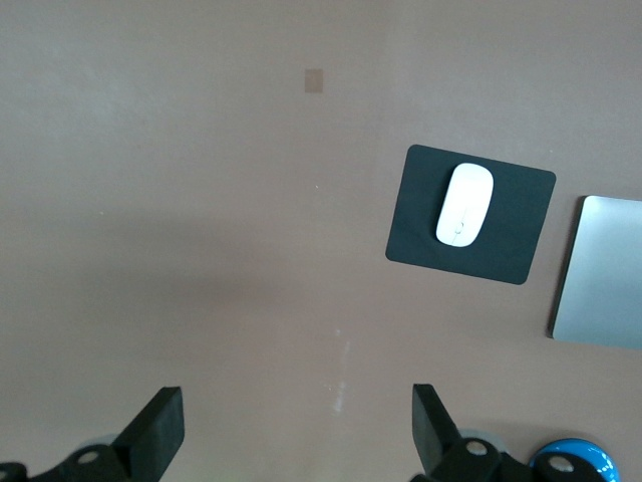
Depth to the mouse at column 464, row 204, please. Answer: It's about 51.6 centimeters away.
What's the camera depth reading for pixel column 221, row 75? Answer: 50.8 centimeters or so.
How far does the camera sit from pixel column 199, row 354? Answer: Roughly 58.4 centimeters from the viewpoint.
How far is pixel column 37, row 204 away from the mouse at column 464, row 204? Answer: Straight line: 59.2 centimeters.
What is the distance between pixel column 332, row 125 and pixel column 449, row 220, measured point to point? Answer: Estimated: 20.2 centimeters.
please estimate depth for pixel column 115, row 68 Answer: Approximately 50.8 centimeters.
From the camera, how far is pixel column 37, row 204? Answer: I'd estimate 54.4 centimeters.
